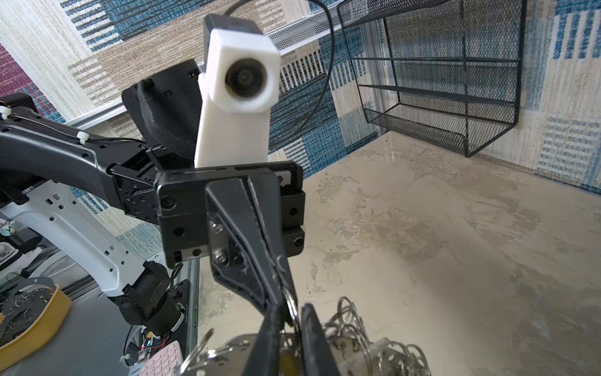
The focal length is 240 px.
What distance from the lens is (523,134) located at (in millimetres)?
485

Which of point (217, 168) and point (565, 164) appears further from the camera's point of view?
point (565, 164)

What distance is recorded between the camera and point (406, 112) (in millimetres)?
722

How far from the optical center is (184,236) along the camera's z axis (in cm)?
15.3

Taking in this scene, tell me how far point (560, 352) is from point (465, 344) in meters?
0.088

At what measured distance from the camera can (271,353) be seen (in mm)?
69

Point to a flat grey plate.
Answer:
[213,364]

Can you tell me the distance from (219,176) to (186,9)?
61.0 cm

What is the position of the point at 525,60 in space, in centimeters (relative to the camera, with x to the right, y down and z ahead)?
(39.8, -21.2, 43.2)

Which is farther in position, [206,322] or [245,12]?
[245,12]

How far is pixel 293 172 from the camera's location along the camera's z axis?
0.183 m

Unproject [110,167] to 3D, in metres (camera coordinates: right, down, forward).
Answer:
(-0.193, -0.019, 0.232)

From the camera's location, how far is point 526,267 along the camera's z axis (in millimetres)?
353

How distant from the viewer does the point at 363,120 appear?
83.9 centimetres

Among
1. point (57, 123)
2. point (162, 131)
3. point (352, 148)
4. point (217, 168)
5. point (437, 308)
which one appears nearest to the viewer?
point (217, 168)

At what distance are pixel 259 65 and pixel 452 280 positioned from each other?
1.330ft

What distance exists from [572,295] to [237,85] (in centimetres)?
45.5

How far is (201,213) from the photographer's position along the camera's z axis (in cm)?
14.9
